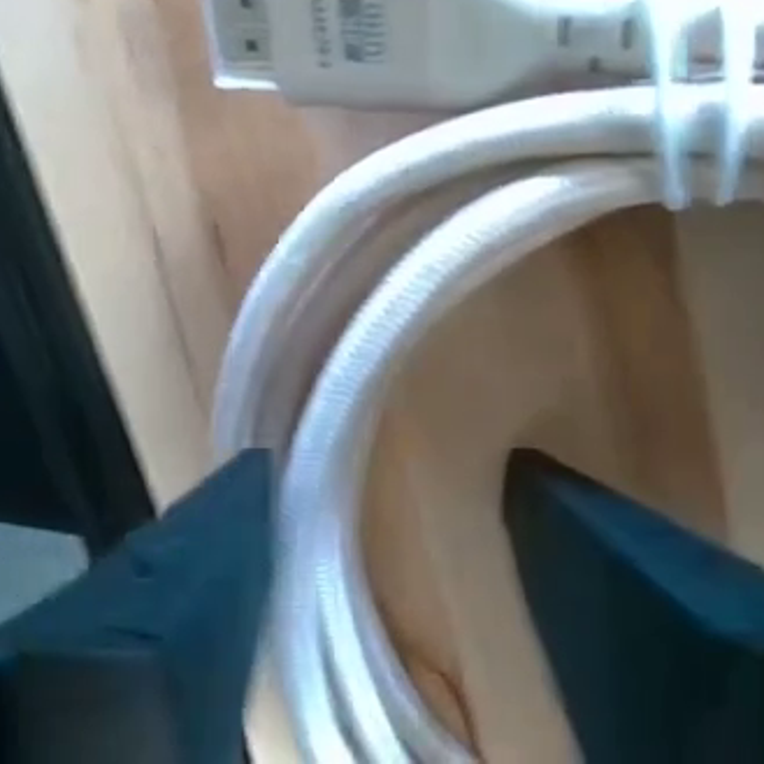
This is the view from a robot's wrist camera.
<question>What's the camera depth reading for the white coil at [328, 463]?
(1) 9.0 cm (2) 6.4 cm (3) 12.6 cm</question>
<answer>1</answer>
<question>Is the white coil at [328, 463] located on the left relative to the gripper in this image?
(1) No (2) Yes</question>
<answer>2</answer>
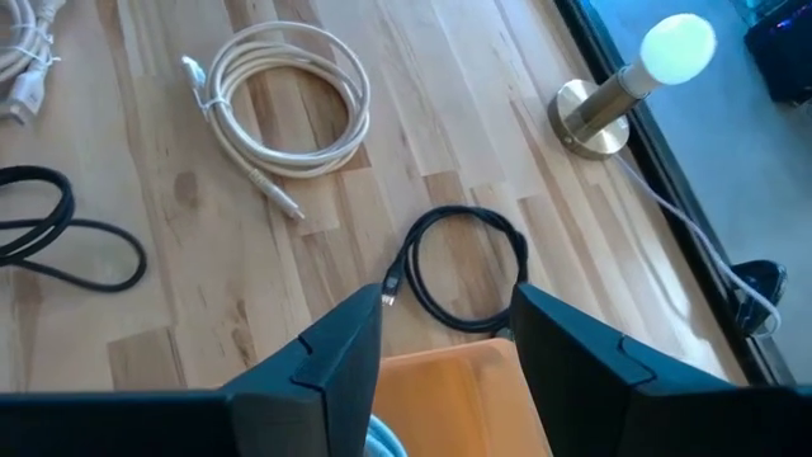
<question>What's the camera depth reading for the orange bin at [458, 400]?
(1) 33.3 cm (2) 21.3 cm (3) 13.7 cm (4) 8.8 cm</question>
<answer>1</answer>
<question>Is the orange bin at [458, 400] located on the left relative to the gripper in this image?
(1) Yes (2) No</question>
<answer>2</answer>
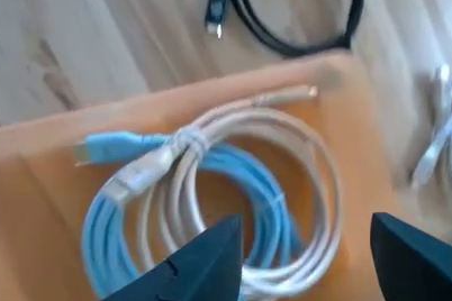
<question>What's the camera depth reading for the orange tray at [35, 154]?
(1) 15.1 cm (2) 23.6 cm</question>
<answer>2</answer>
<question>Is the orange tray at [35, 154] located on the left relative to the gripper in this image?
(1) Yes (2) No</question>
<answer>1</answer>
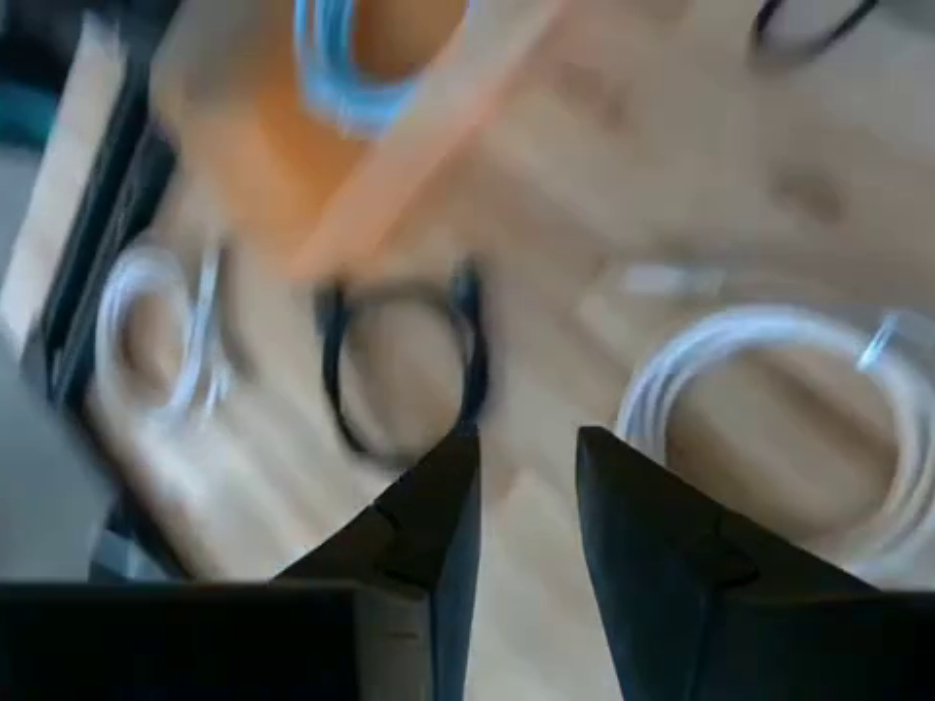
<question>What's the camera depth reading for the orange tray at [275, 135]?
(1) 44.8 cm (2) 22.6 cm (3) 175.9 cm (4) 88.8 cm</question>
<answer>1</answer>
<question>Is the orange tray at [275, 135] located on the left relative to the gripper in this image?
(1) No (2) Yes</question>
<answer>2</answer>
